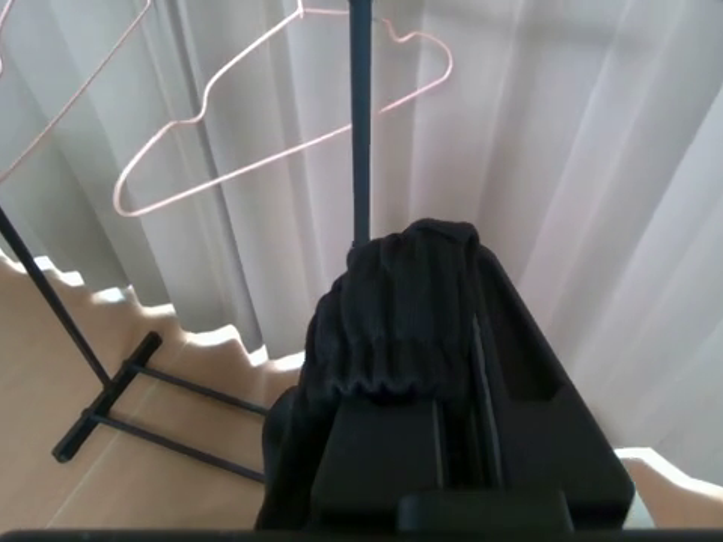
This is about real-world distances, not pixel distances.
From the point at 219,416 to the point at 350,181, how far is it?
82.4 centimetres

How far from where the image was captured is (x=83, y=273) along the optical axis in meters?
1.618

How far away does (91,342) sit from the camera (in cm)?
157.5

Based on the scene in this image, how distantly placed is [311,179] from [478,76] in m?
0.365

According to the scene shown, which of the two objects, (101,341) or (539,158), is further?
(101,341)

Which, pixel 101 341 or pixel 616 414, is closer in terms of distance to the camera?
pixel 616 414

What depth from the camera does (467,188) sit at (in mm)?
847

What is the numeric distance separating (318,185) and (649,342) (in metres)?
0.717

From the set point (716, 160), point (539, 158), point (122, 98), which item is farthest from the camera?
point (122, 98)

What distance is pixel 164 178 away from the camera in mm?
1138

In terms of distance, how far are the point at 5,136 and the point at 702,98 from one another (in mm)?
1435

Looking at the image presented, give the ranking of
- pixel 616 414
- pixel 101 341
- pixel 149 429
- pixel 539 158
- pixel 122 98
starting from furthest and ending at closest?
pixel 101 341, pixel 149 429, pixel 616 414, pixel 122 98, pixel 539 158

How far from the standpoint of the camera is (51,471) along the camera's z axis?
130.7 cm

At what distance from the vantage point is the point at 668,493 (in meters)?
1.225

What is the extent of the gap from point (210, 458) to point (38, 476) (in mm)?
421

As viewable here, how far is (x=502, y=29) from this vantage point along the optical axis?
64.2 centimetres

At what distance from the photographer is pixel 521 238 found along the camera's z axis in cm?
86.3

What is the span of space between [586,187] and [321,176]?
0.466m

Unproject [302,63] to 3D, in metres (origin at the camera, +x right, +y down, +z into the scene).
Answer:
(-0.090, -0.320, 0.770)

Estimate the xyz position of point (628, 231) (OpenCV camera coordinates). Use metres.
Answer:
(0.437, -0.066, 0.768)

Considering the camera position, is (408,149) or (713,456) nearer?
(408,149)

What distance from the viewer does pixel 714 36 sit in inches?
21.03

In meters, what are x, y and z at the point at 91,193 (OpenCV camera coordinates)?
(-0.664, -0.192, 1.275)
